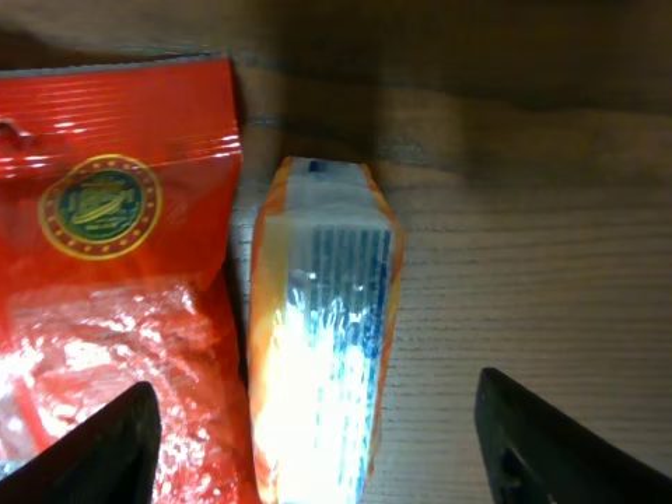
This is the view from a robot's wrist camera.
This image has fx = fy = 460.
Would a hand coming straight in from the right edge of the frame pass the red snack pouch's horizontal position before reaching the packet at column 328, row 247's? Answer: No
In standard pixel coordinates, does the red snack pouch have a larger x-coordinate than the packet at column 328, row 247? Answer: No
